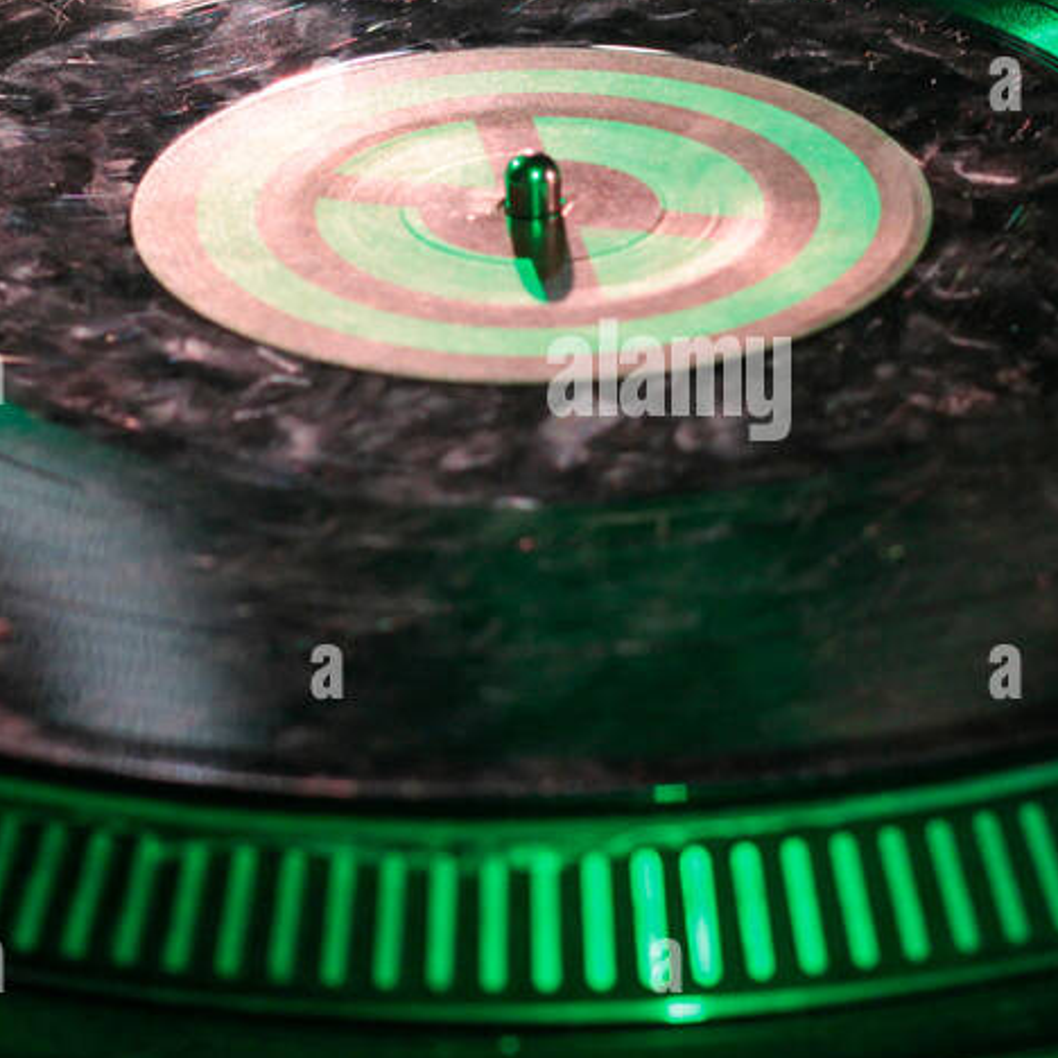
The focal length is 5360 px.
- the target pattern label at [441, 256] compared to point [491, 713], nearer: point [491, 713]
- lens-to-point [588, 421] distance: 61.7cm
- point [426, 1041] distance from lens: 55.8cm
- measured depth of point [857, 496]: 59.7cm
